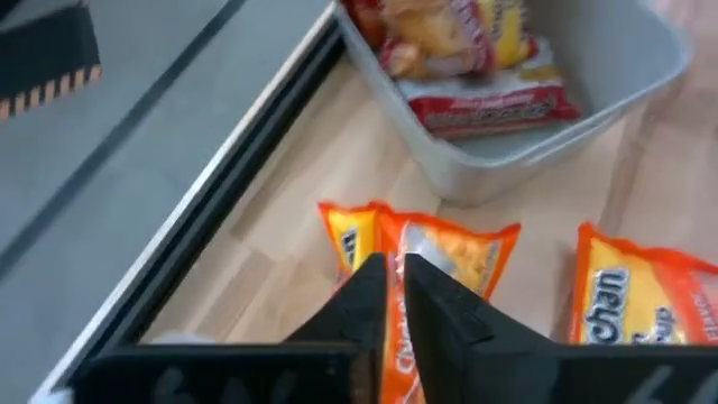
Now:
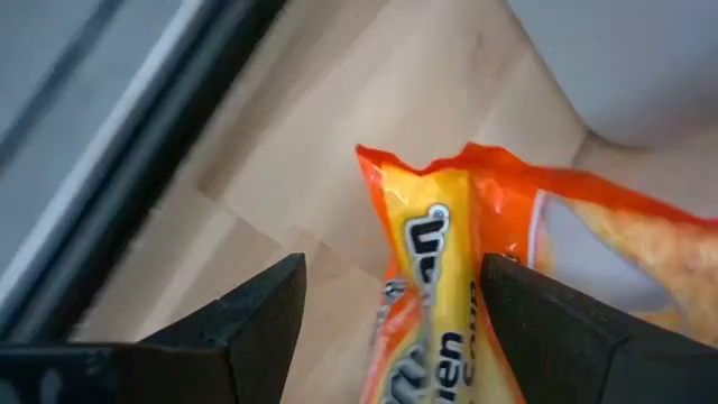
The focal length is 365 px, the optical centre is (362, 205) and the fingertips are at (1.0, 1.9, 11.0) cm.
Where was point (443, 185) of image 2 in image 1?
[360, 218]
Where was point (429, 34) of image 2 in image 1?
[359, 150]
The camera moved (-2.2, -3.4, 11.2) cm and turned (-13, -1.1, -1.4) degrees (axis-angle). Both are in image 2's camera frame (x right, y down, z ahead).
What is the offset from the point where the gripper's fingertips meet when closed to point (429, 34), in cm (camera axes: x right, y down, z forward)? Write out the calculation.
Match in image 1: (359, 150)
Lens distortion: small
Corrected for the turn = (359, 150) rotated by (13, 1.1, 1.4) degrees = (369, 61)
Shift in x = 369 - 429 = -60 px
Pixels from centre = 369 - 362 = 7 px
Depth = (focal length * move right - pixels from centre * move ahead) / shift = (365 * (-2.2) - 7 * 11.2) / (-60) = (-803 - 78.4) / (-60) = -881.4 / (-60) = 14.7 cm
Right of the camera = (x - centre x) * depth / focal length = (429 - 362) * 14.7 / 365 = 2.7 cm
Down from the camera = (y - centre y) * depth / focal length = (34 - 205) * 14.7 / 365 = -6.9 cm
From the fingertips = (right, down, depth) - fingertips = (2.7, -6.9, 14.7) - (1.0, 1.9, 11.0) = (1.7, -8.8, 3.7) cm
Between the fingers? no
